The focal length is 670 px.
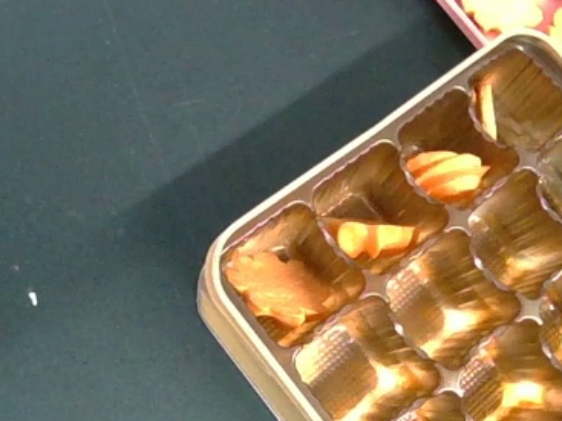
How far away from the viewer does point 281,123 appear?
308mm

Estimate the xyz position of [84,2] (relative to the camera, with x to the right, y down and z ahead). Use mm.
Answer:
(-89, -95, 306)

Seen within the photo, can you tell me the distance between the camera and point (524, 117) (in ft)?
0.985

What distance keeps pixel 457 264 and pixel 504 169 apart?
1.82 inches

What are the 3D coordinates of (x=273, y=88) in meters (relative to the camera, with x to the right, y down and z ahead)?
(-0.003, -0.057, 0.312)

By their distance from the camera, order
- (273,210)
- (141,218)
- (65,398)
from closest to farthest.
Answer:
1. (273,210)
2. (65,398)
3. (141,218)

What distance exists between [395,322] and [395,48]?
5.86 inches

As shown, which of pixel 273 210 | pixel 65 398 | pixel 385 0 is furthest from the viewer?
pixel 385 0

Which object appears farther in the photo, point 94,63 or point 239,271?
point 94,63

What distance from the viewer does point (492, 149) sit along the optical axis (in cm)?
27.6

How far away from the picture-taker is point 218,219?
0.291m

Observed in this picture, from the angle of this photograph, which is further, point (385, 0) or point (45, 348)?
point (385, 0)

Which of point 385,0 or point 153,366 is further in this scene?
point 385,0

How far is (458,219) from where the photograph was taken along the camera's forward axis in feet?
0.835

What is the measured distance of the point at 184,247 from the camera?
0.285 m

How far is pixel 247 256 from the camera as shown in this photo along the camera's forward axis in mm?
250

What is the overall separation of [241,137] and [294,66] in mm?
45

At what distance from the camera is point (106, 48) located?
0.991ft

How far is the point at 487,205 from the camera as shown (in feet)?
0.944

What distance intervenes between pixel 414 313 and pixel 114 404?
0.129 meters

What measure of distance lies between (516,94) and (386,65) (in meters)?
0.064

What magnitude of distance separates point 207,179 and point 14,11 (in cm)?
11.5

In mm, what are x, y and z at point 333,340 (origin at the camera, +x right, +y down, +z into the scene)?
(20, 50, 256)
